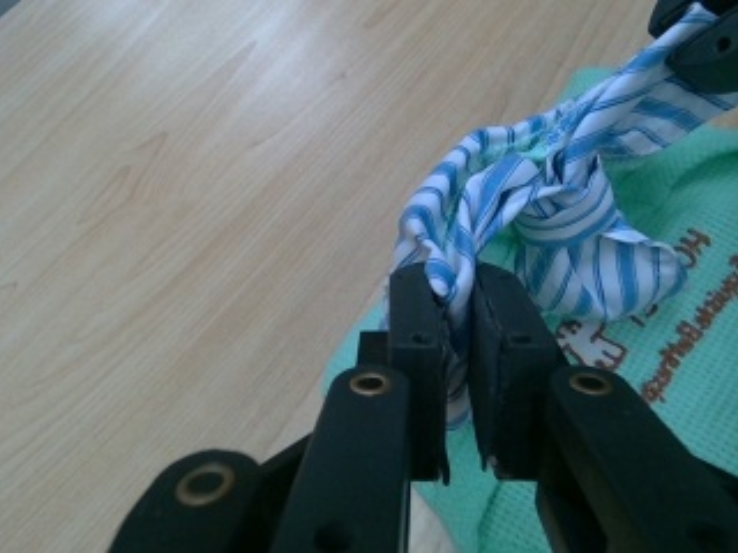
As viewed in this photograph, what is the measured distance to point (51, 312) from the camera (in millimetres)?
228

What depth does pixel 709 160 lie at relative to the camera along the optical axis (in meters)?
0.186

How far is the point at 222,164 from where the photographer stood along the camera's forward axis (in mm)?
245

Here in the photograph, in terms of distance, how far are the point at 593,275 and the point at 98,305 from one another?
0.662 feet

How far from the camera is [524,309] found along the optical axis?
0.079 metres

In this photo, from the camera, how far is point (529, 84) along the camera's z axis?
8.93 inches

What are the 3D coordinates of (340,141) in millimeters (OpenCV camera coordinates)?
(-13, -63, 235)

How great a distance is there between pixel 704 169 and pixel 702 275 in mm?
45

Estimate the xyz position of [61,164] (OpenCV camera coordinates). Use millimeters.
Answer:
(-159, -58, 268)

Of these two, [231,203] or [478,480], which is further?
[231,203]

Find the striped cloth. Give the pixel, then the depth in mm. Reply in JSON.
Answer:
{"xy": [552, 208], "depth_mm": 105}

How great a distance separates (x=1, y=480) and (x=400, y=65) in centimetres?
24.6

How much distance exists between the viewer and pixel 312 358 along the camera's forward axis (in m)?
0.192

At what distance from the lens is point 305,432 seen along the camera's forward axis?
180 millimetres

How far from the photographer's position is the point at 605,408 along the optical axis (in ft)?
0.199

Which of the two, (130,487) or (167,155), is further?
(167,155)

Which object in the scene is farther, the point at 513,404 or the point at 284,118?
the point at 284,118

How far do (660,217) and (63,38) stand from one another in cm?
34.9
